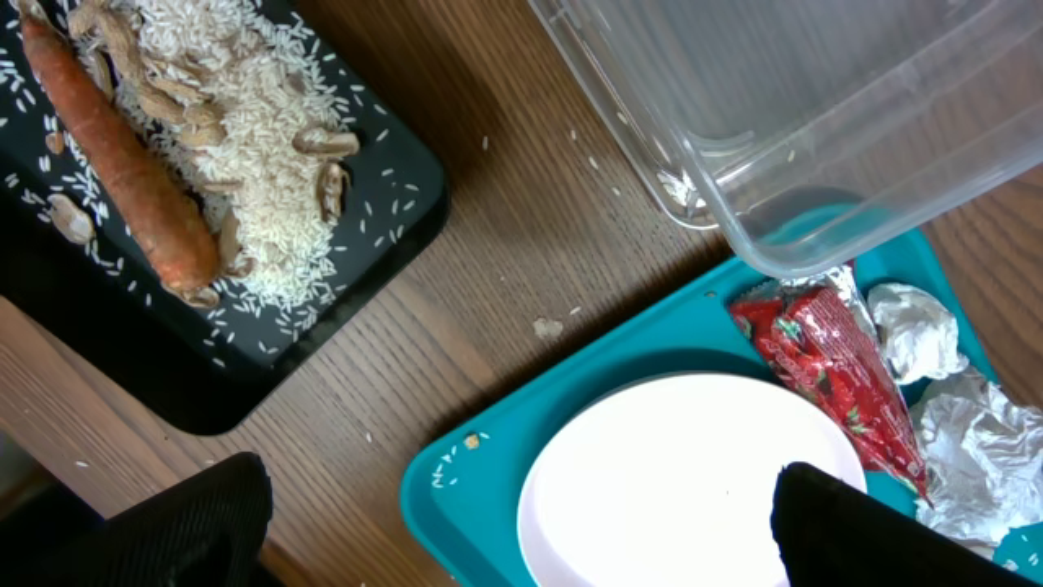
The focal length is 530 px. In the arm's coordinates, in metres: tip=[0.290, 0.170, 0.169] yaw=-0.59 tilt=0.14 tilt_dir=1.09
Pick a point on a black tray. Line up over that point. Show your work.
Black tray: at (103, 307)
Where the gripper would land: (527, 250)
Error right in the image: about -0.214 m
Error up in the image: about -0.030 m
Image right, in the arm's axes = (cos(yaw), sin(yaw)) = (cos(-0.59), sin(-0.59)) = (0.831, -0.556)
Image up, in the arm's axes = (-sin(yaw), cos(yaw)) = (0.556, 0.831)
Move = error right * image right + error up * image up = -0.214 * (0.831, -0.556) + (-0.030) * (0.556, 0.831) = (-0.195, 0.094) m
Target = tip + move = (0.290, 0.170) + (-0.195, 0.094) = (0.095, 0.264) m
Distance to move = sqrt((-0.195)^2 + 0.094^2) = 0.216 m
Already lined up (within 0.02 m)? 0.216 >= 0.02, so no
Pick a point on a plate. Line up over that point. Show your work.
Plate: at (649, 483)
Where the gripper would land: (527, 250)
Error right in the image: about 0.070 m
Error up in the image: about -0.132 m
Image right, in the arm's axes = (cos(yaw), sin(yaw)) = (cos(-0.59), sin(-0.59)) = (0.831, -0.556)
Image up, in the arm's axes = (-sin(yaw), cos(yaw)) = (0.556, 0.831)
Move = error right * image right + error up * image up = 0.070 * (0.831, -0.556) + (-0.132) * (0.556, 0.831) = (-0.015, -0.149) m
Target = tip + move = (0.290, 0.170) + (-0.015, -0.149) = (0.275, 0.021) m
Distance to move = sqrt((-0.015)^2 + (-0.149)^2) = 0.150 m
Already lined up (within 0.02 m)? 0.150 >= 0.02, so no
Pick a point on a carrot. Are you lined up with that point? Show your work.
Carrot: at (157, 209)
Where the gripper would land: (527, 250)
Error right in the image: about -0.162 m
Error up in the image: about 0.023 m
Image right, in the arm's axes = (cos(yaw), sin(yaw)) = (cos(-0.59), sin(-0.59)) = (0.831, -0.556)
Image up, in the arm's axes = (-sin(yaw), cos(yaw)) = (0.556, 0.831)
Move = error right * image right + error up * image up = -0.162 * (0.831, -0.556) + 0.023 * (0.556, 0.831) = (-0.122, 0.109) m
Target = tip + move = (0.290, 0.170) + (-0.122, 0.109) = (0.168, 0.279) m
Distance to move = sqrt((-0.122)^2 + 0.109^2) = 0.164 m
Lined up (within 0.02 m)? 0.164 >= 0.02, so no
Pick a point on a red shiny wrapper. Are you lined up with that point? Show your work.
Red shiny wrapper: at (794, 318)
Where the gripper would land: (527, 250)
Error right in the image: about 0.122 m
Error up in the image: about -0.022 m
Image right, in the arm's axes = (cos(yaw), sin(yaw)) = (cos(-0.59), sin(-0.59)) = (0.831, -0.556)
Image up, in the arm's axes = (-sin(yaw), cos(yaw)) = (0.556, 0.831)
Move = error right * image right + error up * image up = 0.122 * (0.831, -0.556) + (-0.022) * (0.556, 0.831) = (0.089, -0.086) m
Target = tip + move = (0.290, 0.170) + (0.089, -0.086) = (0.379, 0.084) m
Distance to move = sqrt(0.089^2 + (-0.086)^2) = 0.124 m
Lined up (within 0.02 m)? 0.124 >= 0.02, so no
